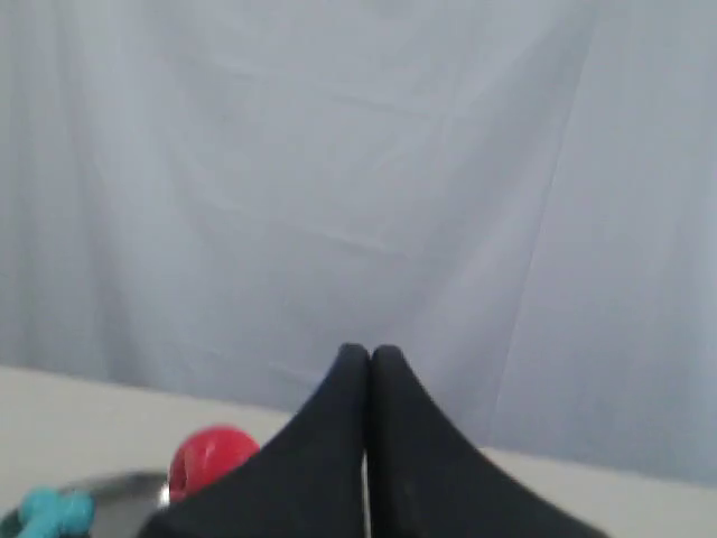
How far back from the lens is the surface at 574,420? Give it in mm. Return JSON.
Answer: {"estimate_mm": 1010}
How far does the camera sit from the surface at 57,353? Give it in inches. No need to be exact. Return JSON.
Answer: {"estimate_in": 43}
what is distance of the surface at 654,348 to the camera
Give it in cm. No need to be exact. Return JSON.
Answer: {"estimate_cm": 96}
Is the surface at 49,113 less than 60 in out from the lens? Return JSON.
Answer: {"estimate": true}
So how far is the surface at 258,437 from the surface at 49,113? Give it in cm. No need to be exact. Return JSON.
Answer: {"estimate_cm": 72}
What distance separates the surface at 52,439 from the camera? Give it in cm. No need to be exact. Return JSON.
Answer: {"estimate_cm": 60}
